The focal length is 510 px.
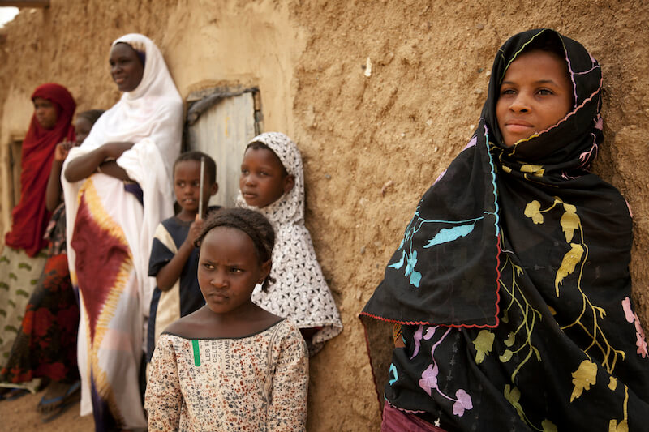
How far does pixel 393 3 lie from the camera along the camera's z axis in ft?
7.83

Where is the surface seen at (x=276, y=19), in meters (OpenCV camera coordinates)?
(-0.29, -1.17, 3.01)

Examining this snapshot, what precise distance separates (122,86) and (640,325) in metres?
3.51

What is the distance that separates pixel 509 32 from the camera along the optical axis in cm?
199

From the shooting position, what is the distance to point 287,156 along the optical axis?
2662mm

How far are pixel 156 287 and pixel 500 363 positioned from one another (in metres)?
2.23

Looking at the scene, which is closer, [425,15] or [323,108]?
[425,15]

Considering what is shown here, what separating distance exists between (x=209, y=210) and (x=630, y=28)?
8.00 ft

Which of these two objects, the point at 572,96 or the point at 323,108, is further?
the point at 323,108

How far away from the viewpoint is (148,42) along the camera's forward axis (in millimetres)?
3824

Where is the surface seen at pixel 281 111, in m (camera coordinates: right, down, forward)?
(-0.26, -0.63, 3.05)

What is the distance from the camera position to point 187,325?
79.7 inches

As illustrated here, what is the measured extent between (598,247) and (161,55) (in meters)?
3.46

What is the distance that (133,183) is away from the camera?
3.53 metres

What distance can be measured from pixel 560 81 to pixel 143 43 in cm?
317

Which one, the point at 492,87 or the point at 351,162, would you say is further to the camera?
the point at 351,162

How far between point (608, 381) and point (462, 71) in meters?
1.30

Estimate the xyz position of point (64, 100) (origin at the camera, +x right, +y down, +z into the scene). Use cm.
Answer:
(-228, -101, 445)

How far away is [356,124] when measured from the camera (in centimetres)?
254

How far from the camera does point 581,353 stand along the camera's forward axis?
4.60ft

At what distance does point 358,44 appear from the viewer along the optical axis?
8.37 feet

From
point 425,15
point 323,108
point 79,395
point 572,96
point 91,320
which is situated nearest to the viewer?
point 572,96

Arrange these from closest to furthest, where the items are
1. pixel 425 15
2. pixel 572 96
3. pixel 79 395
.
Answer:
pixel 572 96 → pixel 425 15 → pixel 79 395
